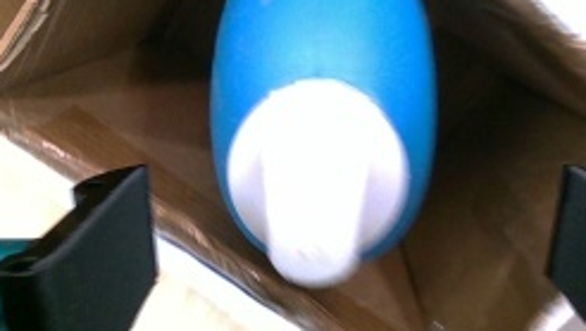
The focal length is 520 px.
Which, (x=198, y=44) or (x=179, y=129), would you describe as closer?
(x=179, y=129)

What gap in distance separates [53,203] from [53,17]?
24.4cm

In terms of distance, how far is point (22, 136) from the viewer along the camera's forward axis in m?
0.126

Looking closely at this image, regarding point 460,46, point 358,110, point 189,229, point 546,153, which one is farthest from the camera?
point 460,46

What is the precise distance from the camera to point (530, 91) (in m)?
0.215

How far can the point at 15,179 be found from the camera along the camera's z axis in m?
0.342

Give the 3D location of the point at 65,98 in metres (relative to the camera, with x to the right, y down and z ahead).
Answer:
(-0.065, -0.019, 0.151)

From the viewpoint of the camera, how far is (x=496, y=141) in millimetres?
222

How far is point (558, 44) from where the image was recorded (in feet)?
0.369

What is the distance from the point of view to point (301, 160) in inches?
3.53

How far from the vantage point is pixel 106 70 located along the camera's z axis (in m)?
0.187

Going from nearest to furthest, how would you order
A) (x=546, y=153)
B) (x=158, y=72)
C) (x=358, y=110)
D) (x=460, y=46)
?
(x=358, y=110)
(x=546, y=153)
(x=158, y=72)
(x=460, y=46)

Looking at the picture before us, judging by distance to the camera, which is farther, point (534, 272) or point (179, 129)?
point (179, 129)

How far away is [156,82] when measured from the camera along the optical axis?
0.211m

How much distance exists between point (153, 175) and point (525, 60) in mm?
119

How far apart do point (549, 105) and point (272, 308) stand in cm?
13.5

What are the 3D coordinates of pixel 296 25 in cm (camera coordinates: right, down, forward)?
(0.1, -2.9, 10.6)

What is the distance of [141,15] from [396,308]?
0.153m

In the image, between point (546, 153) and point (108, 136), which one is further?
point (546, 153)

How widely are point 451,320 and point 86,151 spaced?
125mm

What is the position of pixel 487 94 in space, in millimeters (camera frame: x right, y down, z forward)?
(100, -37, 264)

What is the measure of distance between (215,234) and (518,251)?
0.316 ft

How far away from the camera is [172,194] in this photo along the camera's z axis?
0.143 metres
